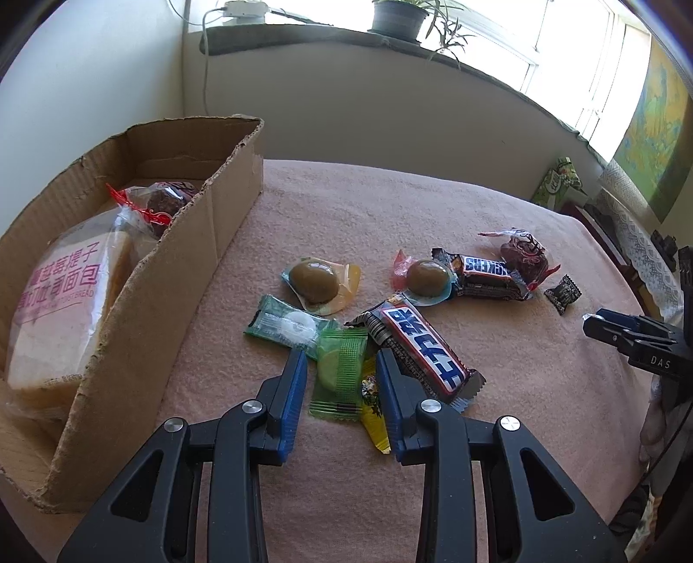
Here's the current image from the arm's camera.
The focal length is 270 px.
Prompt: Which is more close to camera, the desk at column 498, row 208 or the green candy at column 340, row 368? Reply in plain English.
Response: The green candy is nearer the lens.

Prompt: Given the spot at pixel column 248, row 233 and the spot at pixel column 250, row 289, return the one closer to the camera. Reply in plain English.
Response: It looks like the spot at pixel column 250, row 289 is nearer.

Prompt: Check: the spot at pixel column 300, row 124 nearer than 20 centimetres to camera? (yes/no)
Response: No

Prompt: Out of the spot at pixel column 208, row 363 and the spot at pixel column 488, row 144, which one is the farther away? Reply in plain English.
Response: It would be the spot at pixel column 488, row 144.

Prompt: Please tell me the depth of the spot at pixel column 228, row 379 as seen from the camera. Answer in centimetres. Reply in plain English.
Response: Approximately 11.4 centimetres.

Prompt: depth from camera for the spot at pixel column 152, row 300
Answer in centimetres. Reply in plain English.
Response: 8.0 centimetres or so.

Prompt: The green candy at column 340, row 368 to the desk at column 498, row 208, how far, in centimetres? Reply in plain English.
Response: Estimated: 28.3 centimetres.

